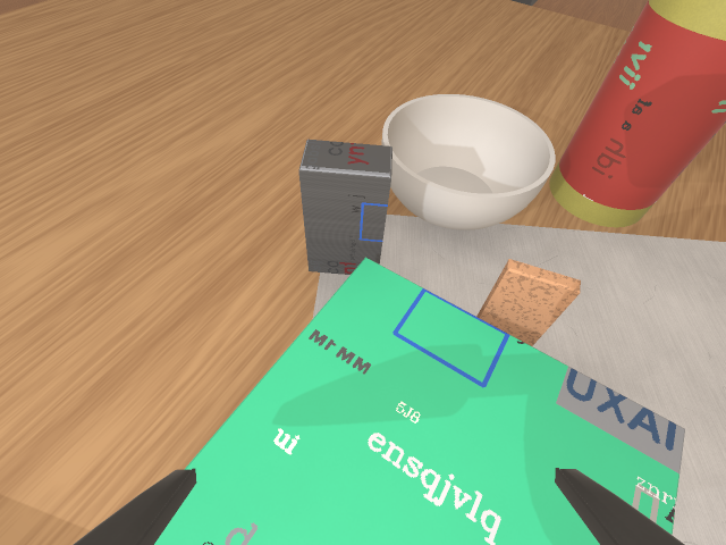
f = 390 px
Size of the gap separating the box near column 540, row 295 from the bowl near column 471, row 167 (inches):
1.6
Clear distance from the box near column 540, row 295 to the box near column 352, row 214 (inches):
2.1
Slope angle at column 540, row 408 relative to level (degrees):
0
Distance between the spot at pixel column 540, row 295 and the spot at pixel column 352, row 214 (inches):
3.3
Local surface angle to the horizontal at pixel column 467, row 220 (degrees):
73
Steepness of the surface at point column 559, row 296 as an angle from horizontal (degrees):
90
